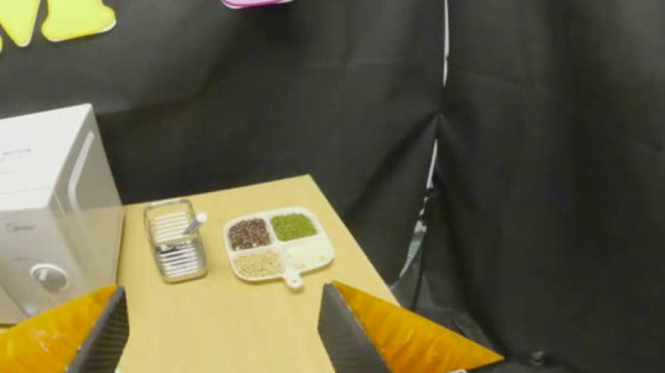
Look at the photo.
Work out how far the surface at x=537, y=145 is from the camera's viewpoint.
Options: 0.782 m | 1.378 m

0.782 m

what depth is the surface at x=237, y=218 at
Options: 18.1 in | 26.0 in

26.0 in

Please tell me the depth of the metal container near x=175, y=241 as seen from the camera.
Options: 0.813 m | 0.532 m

0.532 m

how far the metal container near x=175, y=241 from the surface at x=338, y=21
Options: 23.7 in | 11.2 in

23.7 in

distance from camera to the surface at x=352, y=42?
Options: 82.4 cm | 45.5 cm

82.4 cm

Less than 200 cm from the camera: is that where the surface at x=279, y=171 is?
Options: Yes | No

Yes

